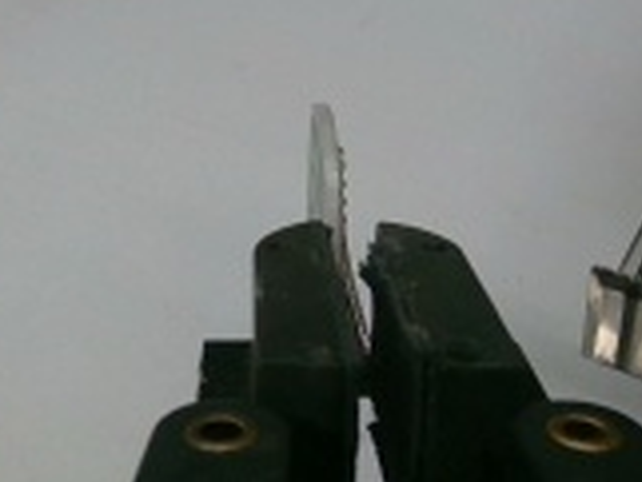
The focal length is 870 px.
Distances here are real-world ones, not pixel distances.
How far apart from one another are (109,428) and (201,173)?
0.301ft

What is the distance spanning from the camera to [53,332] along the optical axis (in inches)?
10.31

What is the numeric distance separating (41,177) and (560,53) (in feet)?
0.597

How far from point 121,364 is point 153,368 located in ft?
0.034

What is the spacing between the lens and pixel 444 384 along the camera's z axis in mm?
73

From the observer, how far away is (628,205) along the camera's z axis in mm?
252

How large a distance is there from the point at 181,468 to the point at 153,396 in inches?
7.25

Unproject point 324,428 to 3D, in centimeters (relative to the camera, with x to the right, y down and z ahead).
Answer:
(0.0, 1.6, 7.5)

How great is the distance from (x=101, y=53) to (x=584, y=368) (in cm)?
21.6

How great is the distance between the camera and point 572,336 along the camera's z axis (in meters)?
0.231

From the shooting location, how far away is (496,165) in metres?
0.268

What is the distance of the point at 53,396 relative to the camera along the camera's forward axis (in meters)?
0.248

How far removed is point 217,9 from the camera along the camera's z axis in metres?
0.337

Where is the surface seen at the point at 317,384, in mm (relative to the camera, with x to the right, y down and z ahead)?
(0, 12, 74)

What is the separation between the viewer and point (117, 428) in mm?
239

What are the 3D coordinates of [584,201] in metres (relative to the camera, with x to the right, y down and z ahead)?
(0.076, -0.011, 0.255)

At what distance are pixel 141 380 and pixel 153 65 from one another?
13.3 cm

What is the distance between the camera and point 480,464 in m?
0.074
